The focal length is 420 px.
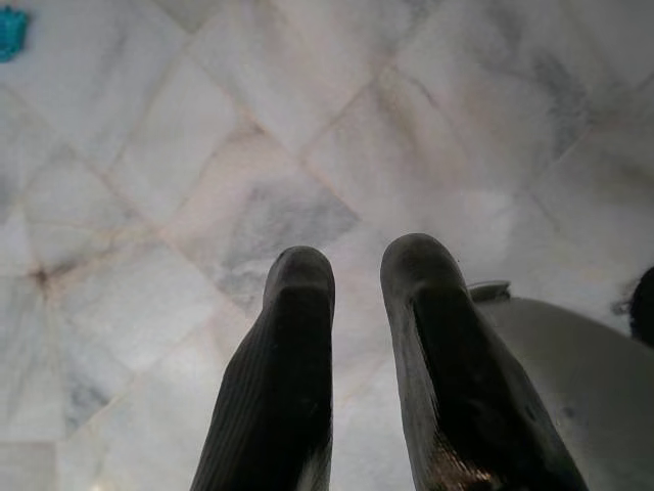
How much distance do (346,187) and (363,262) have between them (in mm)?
118

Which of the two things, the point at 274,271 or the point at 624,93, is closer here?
the point at 274,271

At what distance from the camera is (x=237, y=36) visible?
0.66m

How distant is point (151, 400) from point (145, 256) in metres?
0.26

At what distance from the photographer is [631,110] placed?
0.57 meters

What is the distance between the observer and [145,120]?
2.295 ft

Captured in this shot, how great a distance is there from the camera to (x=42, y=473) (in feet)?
2.60

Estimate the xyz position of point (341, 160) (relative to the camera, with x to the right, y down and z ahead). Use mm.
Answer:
(17, -132, 642)

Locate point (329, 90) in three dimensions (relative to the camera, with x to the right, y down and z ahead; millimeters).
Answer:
(-1, -239, 640)

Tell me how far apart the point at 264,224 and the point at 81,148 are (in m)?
0.37

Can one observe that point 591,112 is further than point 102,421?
No

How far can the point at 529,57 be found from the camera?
0.59 meters

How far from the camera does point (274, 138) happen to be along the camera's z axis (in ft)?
2.16

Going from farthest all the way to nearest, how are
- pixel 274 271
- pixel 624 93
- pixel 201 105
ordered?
pixel 201 105, pixel 624 93, pixel 274 271

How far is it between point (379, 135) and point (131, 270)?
1.574 feet

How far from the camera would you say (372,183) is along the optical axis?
2.088 feet

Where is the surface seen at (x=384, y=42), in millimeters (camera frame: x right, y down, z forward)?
(82, -306, 623)

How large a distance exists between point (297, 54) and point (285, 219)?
0.26 meters

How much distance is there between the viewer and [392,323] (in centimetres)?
8.4

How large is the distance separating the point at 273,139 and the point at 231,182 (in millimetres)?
98

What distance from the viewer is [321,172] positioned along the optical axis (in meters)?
0.65

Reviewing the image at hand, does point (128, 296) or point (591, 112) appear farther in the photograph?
point (128, 296)

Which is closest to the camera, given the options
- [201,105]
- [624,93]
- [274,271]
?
[274,271]
